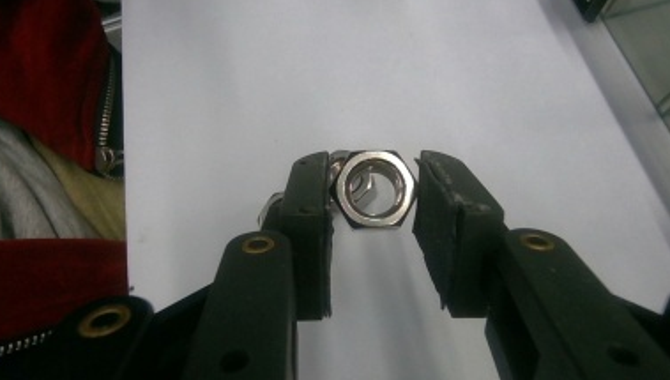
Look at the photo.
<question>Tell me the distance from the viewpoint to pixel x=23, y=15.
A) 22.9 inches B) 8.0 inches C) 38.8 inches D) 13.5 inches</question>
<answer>B</answer>
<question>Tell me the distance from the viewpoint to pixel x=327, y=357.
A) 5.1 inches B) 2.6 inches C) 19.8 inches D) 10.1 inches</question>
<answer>A</answer>
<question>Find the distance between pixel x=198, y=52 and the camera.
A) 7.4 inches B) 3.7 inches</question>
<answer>A</answer>
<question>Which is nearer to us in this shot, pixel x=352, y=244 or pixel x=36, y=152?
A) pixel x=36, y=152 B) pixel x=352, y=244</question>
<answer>B</answer>
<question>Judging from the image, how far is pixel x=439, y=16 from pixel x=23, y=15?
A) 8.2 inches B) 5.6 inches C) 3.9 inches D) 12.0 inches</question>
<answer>A</answer>
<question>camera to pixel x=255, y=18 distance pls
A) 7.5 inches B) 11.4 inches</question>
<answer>A</answer>
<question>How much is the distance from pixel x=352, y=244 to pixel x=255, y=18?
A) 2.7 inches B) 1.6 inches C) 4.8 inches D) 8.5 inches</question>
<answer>C</answer>
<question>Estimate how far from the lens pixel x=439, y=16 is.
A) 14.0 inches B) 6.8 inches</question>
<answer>B</answer>
